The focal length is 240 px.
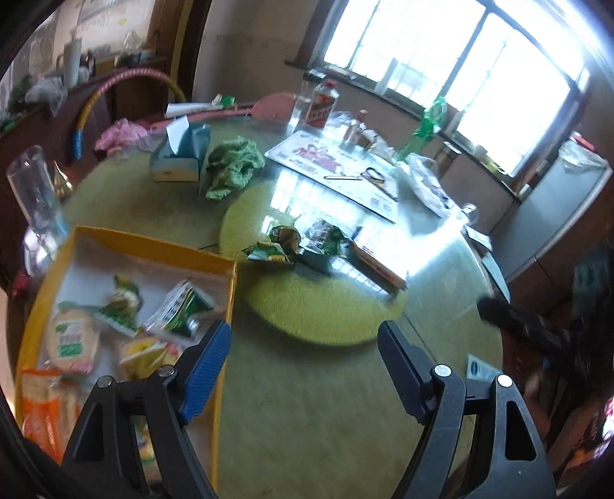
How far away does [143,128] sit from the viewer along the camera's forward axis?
427 millimetres

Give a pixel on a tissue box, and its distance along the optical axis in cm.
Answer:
(180, 157), 30.9 cm

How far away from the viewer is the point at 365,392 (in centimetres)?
27.2

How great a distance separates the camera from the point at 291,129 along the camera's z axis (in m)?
0.607

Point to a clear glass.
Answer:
[33, 188]

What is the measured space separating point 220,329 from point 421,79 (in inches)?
71.37

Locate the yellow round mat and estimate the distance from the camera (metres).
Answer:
(307, 303), 0.304 metres

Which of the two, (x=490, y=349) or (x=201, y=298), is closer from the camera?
(x=201, y=298)

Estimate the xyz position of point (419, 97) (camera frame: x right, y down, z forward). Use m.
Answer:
(0.796, -1.114, 1.204)

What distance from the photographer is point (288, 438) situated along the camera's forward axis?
0.212 metres

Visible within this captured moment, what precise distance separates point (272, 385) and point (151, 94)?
160.3 centimetres

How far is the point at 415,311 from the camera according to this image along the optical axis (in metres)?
0.378

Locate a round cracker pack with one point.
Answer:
[71,342]

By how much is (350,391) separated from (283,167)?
421 mm

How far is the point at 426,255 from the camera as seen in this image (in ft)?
1.528

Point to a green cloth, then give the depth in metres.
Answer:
[230,165], 0.347 metres

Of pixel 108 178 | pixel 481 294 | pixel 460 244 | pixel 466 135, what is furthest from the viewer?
pixel 466 135

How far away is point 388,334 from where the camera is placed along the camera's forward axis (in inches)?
4.01

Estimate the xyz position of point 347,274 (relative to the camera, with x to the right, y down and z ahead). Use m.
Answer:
(0.066, 0.022, 0.354)

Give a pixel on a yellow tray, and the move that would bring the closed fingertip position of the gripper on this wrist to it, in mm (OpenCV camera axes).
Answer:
(154, 244), offset (-166, -52, 94)

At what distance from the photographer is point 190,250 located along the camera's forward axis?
233mm

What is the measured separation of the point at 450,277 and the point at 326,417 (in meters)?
0.406

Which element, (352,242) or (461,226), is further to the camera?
(461,226)
